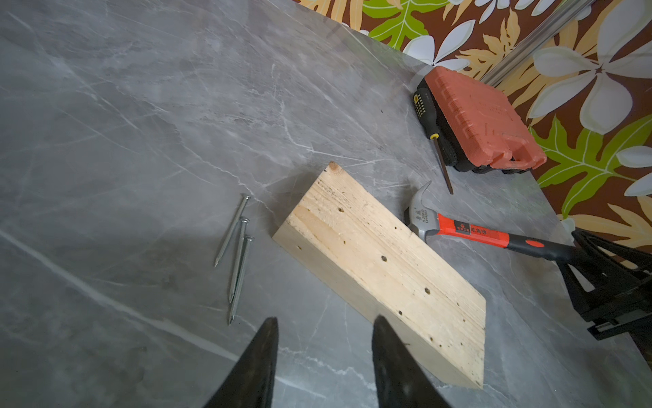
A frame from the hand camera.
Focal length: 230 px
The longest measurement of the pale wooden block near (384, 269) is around 202 mm.
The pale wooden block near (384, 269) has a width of 87 mm.
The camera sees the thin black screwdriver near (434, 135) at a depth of 389 mm.
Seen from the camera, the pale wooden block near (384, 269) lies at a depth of 187 mm.
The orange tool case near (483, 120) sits 399 mm from the camera.
